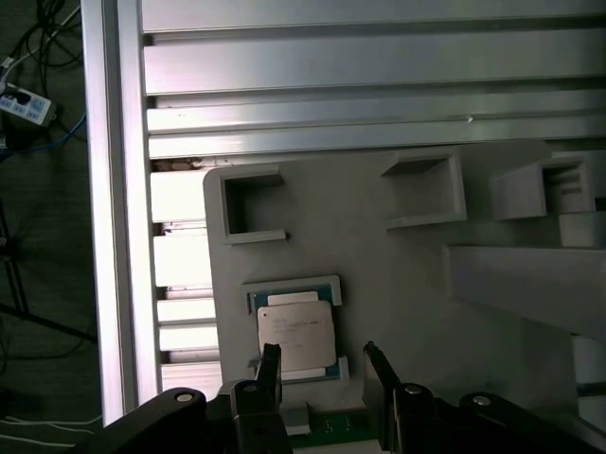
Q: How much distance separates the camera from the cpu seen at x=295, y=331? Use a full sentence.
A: The distance from the camera to the cpu seen at x=295, y=331 comes out to 8.4 inches.
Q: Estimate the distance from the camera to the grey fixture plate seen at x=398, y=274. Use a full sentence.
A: From where the picture was taken, the grey fixture plate seen at x=398, y=274 is about 9.0 inches away.
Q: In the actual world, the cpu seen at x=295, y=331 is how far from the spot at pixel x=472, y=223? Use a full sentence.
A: Measured in 3D, the distance from the cpu seen at x=295, y=331 to the spot at pixel x=472, y=223 is 5.0 inches.
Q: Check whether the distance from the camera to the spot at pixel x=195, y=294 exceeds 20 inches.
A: no
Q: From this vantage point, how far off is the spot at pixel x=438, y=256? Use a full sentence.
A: The camera is separated from the spot at pixel x=438, y=256 by 9.1 inches.
